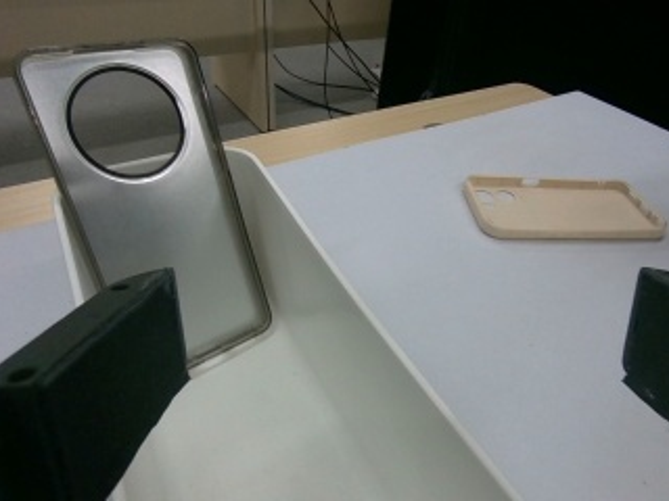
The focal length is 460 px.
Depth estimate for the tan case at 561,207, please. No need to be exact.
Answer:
40 cm
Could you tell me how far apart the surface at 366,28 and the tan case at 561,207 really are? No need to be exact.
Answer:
157 cm
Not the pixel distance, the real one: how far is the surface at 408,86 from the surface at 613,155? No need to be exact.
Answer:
119 cm
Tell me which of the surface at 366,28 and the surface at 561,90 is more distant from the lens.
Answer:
The surface at 366,28
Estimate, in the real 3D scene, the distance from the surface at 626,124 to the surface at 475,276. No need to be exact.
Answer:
39 cm
